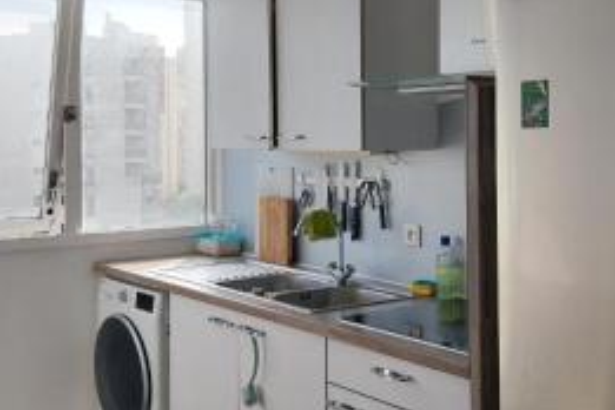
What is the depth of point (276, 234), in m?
3.861
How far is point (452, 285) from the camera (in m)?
2.990
